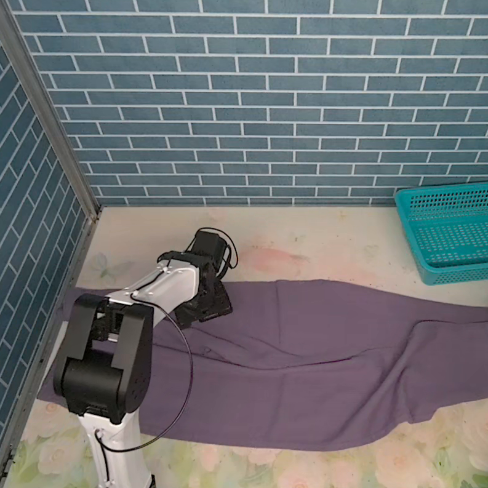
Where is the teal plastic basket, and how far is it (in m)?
(453, 232), 1.188 m
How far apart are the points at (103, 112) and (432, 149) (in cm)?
79.0
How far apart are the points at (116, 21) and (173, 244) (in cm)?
50.7
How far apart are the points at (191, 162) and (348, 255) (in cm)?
46.5
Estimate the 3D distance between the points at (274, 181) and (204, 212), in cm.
22.1
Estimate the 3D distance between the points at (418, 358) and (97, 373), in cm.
64.4
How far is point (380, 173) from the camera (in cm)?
118.8
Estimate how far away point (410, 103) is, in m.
1.031
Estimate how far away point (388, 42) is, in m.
0.918
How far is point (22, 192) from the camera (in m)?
0.960
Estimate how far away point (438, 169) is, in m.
1.172
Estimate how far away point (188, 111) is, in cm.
103.8
